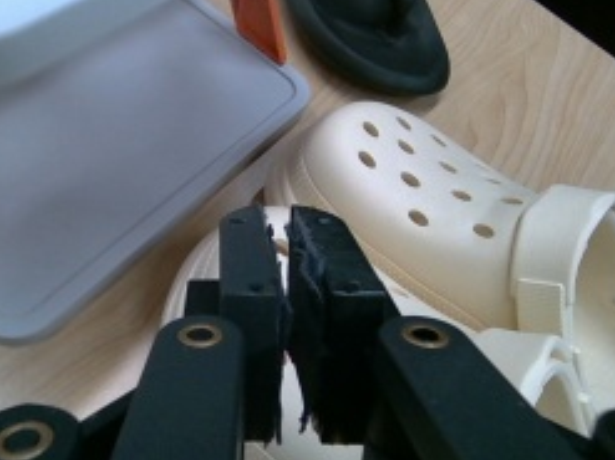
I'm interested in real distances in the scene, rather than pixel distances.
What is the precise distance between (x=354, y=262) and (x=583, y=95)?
0.460 metres

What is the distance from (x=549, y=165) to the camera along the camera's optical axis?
1.362ft

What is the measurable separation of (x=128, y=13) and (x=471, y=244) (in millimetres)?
173

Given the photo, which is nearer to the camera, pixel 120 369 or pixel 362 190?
pixel 120 369

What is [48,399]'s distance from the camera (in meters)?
0.214

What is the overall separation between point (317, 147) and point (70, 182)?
0.124 meters

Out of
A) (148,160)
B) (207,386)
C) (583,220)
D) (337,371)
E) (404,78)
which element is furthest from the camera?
(404,78)

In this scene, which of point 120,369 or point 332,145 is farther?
point 332,145

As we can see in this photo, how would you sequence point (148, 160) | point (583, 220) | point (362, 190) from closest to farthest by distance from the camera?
point (583, 220) < point (362, 190) < point (148, 160)

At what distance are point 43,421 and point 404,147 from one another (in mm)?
243

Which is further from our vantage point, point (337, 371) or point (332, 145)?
point (332, 145)

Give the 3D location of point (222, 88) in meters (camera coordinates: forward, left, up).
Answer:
(0.327, 0.052, 0.086)

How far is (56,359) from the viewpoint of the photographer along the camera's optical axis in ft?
0.733

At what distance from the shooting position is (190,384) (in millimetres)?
60

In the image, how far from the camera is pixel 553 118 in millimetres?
448

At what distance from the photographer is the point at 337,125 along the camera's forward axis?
0.265 m

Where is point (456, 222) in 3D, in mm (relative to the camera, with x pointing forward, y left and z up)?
(248, -64, 3)

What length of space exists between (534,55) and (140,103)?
1.126ft

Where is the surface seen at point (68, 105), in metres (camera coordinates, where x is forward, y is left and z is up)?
(0.282, 0.131, 0.069)

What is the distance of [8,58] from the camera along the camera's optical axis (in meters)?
0.096

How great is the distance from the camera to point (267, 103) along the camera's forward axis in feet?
1.094

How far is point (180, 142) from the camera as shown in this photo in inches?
11.67

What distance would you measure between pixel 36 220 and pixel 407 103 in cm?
26.3
